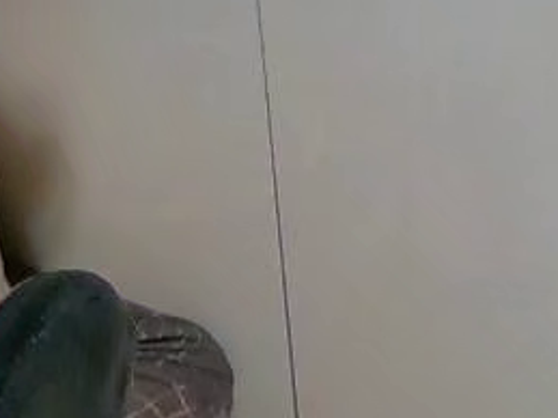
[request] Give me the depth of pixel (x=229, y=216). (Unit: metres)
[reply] approximately 0.530 m
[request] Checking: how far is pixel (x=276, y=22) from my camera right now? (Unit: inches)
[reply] approximately 17.5 in
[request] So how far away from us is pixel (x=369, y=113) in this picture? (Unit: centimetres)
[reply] approximately 44.0 cm
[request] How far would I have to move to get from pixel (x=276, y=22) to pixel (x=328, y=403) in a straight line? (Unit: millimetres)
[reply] approximately 257 mm
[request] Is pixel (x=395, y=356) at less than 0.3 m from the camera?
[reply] no
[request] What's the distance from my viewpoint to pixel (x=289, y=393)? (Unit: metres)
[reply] approximately 0.585 m
